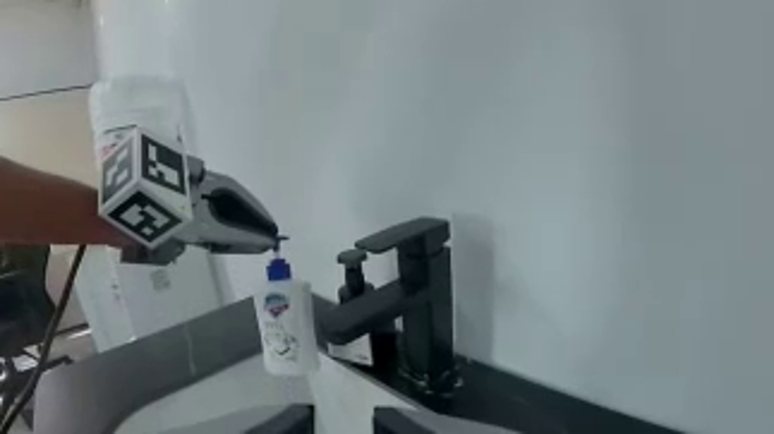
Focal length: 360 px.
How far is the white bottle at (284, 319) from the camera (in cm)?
43.9
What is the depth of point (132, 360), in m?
0.489
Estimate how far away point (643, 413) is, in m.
0.262
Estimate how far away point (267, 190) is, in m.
0.708
